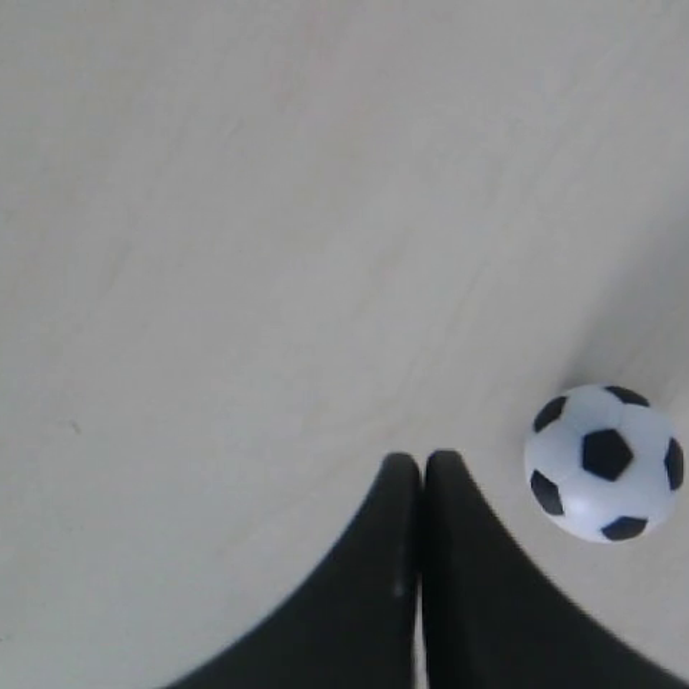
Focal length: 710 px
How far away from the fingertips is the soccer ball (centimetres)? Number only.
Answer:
4.7
